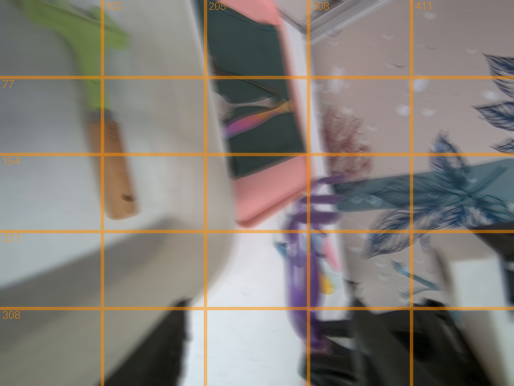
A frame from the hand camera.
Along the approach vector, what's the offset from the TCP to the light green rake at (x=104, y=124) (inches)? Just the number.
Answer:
4.9
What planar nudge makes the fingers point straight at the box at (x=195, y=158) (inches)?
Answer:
3.0 left, then 0.1 up
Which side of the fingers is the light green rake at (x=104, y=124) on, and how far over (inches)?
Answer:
5.4 left
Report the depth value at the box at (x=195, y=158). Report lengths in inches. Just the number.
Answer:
9.2
